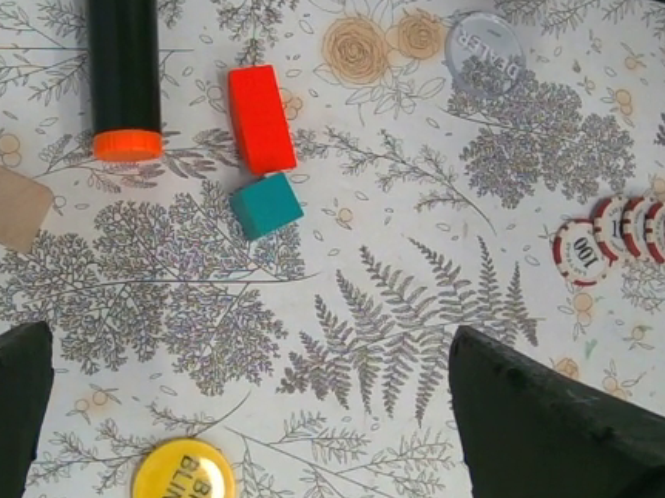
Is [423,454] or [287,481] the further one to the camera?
[423,454]

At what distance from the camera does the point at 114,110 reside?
11.67 inches

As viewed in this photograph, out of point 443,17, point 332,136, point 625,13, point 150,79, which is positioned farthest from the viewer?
point 625,13

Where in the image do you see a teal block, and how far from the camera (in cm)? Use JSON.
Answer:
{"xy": [266, 205], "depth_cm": 32.1}

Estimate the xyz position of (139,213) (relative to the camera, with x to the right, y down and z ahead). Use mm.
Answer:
(-97, -18, 323)

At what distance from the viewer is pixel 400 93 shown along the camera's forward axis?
1.251 ft

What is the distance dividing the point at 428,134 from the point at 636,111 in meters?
0.147

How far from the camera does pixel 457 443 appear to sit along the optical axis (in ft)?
1.224

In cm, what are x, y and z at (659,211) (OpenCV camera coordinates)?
(19.6, -2.2, 42.6)

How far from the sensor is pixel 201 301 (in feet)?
1.083

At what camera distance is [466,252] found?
387mm

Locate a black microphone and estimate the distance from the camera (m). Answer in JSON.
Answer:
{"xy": [122, 16], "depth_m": 0.299}

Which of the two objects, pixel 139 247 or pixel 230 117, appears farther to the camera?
pixel 230 117

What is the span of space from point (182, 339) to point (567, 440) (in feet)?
0.833

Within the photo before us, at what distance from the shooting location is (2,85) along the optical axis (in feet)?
1.002

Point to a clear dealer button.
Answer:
(486, 43)

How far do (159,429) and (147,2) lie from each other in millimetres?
206

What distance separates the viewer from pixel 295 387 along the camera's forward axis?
0.344 metres

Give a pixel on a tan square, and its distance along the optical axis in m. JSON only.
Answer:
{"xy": [5, 205], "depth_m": 0.272}

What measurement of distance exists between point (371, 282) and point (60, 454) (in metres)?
0.180

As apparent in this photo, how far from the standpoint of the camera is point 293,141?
0.356 m
